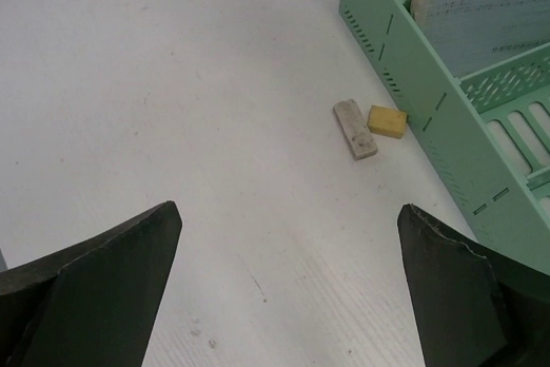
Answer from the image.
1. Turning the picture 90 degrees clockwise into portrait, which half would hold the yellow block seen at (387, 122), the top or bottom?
bottom
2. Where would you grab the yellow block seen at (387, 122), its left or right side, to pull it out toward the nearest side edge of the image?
right
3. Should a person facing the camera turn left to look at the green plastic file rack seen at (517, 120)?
yes
